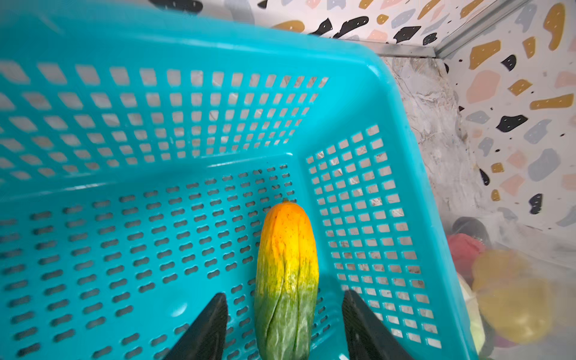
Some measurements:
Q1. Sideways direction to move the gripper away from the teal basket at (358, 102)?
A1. left

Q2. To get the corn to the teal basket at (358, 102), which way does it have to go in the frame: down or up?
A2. up

